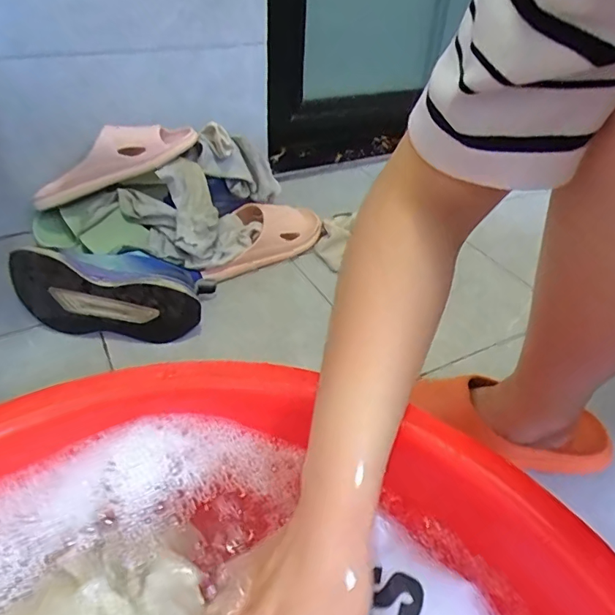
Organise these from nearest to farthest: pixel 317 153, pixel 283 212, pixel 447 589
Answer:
pixel 447 589, pixel 283 212, pixel 317 153

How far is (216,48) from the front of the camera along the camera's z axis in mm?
844

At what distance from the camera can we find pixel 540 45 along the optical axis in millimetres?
216

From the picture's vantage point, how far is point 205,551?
306 mm

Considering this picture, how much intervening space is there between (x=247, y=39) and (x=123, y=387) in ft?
2.529

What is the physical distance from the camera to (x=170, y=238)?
2.403 ft

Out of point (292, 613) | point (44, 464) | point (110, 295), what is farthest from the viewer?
point (110, 295)

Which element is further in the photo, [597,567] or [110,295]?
[110,295]

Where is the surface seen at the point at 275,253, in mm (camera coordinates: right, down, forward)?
(-51, -85, 761)

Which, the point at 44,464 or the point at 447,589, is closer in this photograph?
the point at 447,589

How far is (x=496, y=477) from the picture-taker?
11.53 inches

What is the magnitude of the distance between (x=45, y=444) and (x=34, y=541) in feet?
0.202

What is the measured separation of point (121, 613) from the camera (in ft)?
0.896

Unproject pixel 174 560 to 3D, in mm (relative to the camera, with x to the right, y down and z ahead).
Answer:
(-83, 157, 301)

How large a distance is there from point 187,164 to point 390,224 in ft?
1.691

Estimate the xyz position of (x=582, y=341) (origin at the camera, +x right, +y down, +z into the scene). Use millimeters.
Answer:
(212, 27, 373)

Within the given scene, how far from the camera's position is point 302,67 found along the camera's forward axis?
1.000m

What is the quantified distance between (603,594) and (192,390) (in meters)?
0.277

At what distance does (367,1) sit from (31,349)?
0.989 m

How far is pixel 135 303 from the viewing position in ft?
1.946

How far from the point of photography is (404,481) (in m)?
0.342

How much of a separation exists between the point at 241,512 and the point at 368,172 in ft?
2.970

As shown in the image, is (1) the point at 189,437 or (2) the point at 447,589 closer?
(2) the point at 447,589
